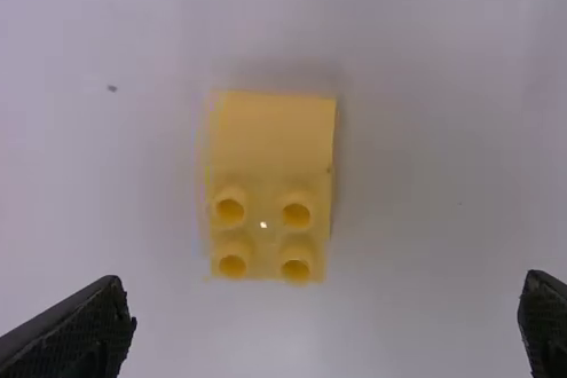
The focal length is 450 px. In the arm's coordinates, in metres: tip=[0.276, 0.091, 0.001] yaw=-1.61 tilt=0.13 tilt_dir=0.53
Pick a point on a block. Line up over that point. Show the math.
Block: at (269, 187)
Going straight down, the gripper lands at: (329, 249)
Error right in the image ≈ -0.015 m
Error up in the image ≈ 0.016 m
Image right, in the arm's axes = (cos(yaw), sin(yaw)) = (cos(-1.61), sin(-1.61)) = (-0.039, -0.999)
Image up, in the arm's axes = (-sin(yaw), cos(yaw)) = (0.999, -0.039)
Move = error right × image right + error up × image up = -0.015 × (-0.039, -0.999) + 0.016 × (0.999, -0.039) = (0.017, 0.014) m
Target = tip + move = (0.276, 0.091) + (0.017, 0.014) = (0.293, 0.105) m
Length of the move = √(0.017² + 0.014²) = 0.022 m
Lined up before the move (within 0.02 m)? 0.022 ≥ 0.02, so no
